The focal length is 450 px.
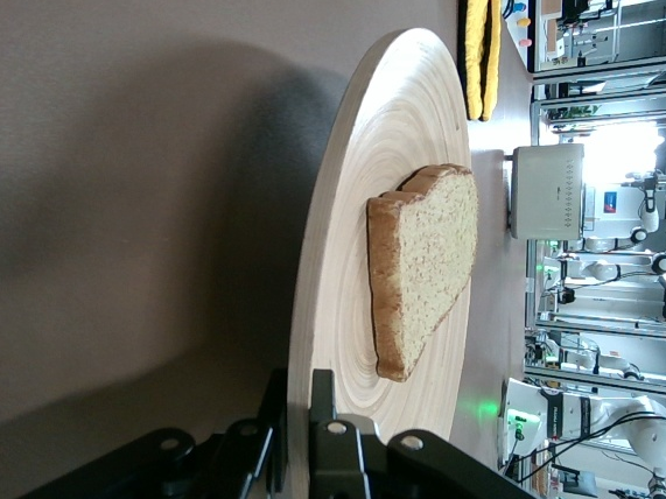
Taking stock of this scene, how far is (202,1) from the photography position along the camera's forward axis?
188 mm

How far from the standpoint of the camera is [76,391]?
0.146 m

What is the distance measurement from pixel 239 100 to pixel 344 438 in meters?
0.161

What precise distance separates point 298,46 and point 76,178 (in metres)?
0.160

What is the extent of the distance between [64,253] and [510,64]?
1.248 metres

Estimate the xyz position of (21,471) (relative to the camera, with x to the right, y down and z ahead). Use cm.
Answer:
(-9.1, 6.5, 13.2)

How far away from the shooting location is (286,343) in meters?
0.256

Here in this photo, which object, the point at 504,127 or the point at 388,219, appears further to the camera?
the point at 504,127

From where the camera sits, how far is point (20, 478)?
0.431 feet

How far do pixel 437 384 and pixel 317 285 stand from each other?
25.1cm

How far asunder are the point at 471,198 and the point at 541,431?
3.455ft

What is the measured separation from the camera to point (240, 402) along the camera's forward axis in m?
0.220

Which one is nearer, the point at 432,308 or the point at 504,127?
the point at 432,308

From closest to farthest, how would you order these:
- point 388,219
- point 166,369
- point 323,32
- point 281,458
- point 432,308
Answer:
point 281,458 < point 166,369 < point 388,219 < point 323,32 < point 432,308

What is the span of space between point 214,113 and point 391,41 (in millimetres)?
83

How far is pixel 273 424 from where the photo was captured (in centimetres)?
12.6

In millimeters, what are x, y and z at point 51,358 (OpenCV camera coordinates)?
(-86, 34, 138)

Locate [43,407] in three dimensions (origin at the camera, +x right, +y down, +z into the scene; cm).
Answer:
(-8.8, 4.8, 13.6)

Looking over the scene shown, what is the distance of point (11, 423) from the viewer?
129mm

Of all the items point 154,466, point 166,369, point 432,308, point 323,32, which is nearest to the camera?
point 154,466

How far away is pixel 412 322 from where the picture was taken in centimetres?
28.0

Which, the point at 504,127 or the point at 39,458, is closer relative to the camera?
the point at 39,458

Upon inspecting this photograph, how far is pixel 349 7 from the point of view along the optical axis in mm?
315
